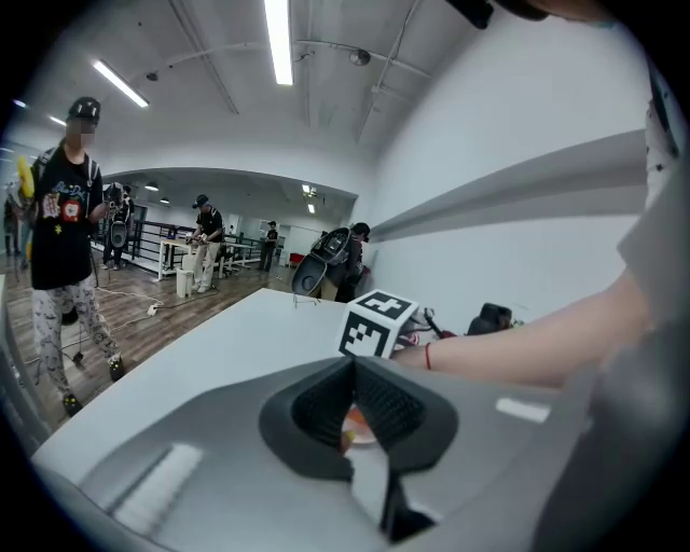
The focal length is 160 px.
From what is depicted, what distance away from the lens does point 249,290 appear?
2.696m

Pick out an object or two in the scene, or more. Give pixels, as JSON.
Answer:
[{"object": "plate", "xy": [362, 433]}]

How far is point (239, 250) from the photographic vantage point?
168.08 inches

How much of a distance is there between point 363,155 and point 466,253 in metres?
2.487

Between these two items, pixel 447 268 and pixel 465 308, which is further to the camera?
pixel 447 268

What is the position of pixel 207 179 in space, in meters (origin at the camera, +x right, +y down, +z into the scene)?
(-4.080, -2.837, 3.470)

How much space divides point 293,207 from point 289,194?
37.8cm

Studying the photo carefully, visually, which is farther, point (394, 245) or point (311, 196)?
point (311, 196)

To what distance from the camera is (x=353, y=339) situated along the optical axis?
0.581 feet

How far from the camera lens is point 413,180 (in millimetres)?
1120

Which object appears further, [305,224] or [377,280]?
[305,224]

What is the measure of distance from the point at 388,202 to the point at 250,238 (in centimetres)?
412.2

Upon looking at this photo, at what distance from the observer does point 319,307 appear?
0.742 meters

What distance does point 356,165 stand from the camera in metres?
2.339

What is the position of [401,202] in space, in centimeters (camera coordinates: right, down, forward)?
(46.1, -63.1, 127.6)

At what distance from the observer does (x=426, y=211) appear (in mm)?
1080

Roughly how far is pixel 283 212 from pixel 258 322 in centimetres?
447.7

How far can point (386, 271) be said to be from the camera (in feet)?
5.456
